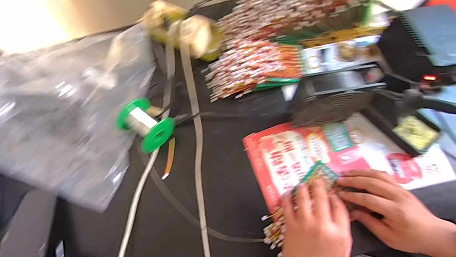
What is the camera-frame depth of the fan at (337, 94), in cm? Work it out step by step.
Edges: (289, 104), (385, 86)
Real size parallel to the image plane ≈ 17.0 cm
Size in pixels = sqrt((385 - 289)^2 + (104 - 86)^2) = 98 px
Focal length ≈ 220 px
Distance from the camera = focal length * real size / size in pixels = 220 * 17.0 / 98 = 38.2 cm
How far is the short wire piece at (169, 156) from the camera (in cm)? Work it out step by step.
Edges: (173, 137), (165, 178)
Real size parallel to the image plane ≈ 8.2 cm
Size in pixels = sqrt((173 - 165)^2 + (178 - 137)^2) = 42 px
Distance from the camera = focal length * real size / size in pixels = 220 * 8.2 / 42 = 43.0 cm
